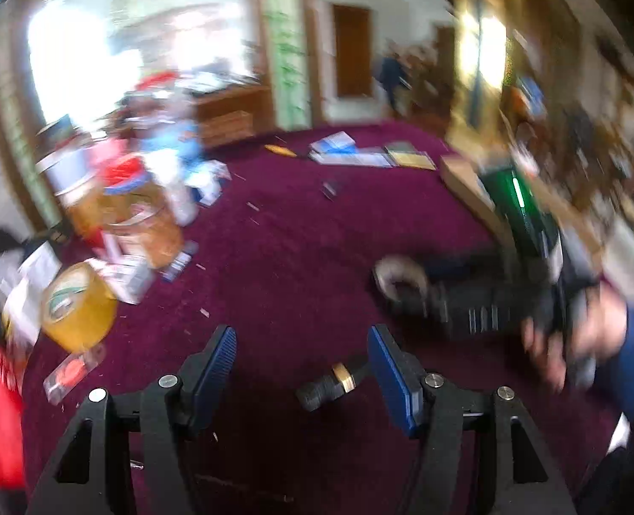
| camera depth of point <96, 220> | 238 mm |
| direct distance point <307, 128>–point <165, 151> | 408 mm |
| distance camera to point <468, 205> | 371 mm |
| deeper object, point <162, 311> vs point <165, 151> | Point <165, 151> |
